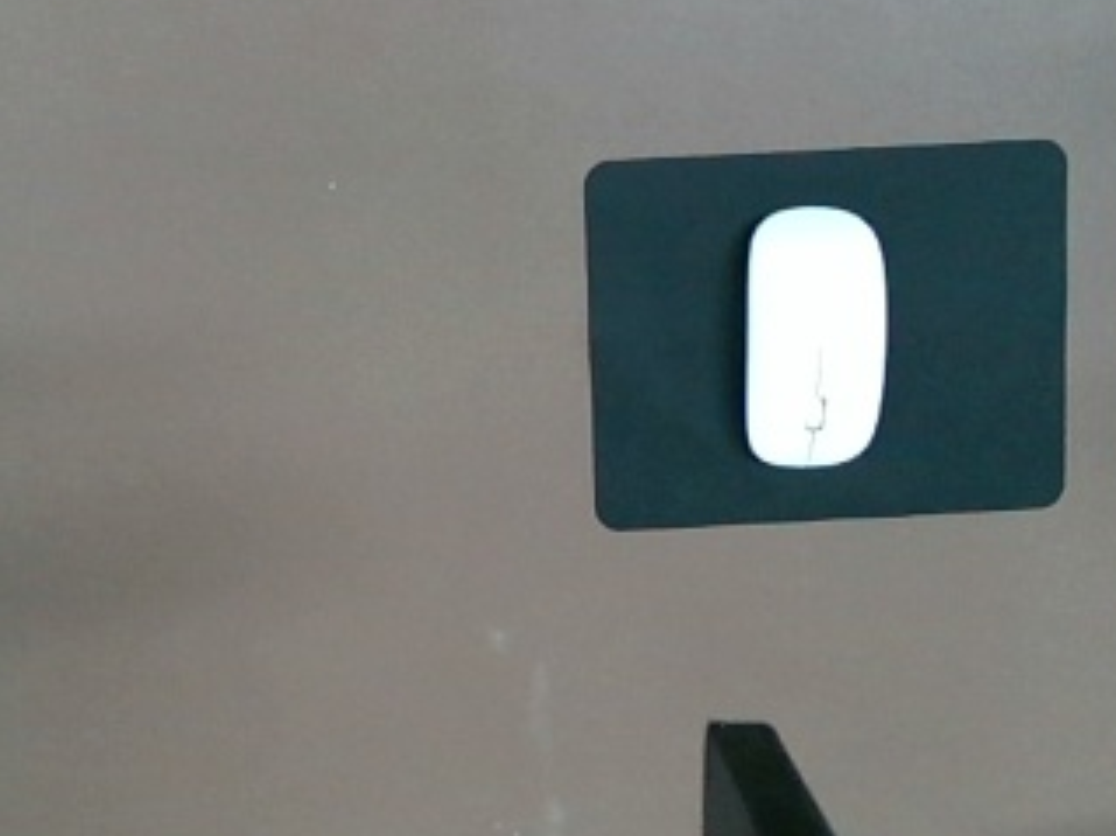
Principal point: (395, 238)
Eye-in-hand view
> Identify the mouse and give its position relative to the camera as x, y, z in centimeters, using the axes x right, y down, z forward.
[17.6, 4.1, 57.0]
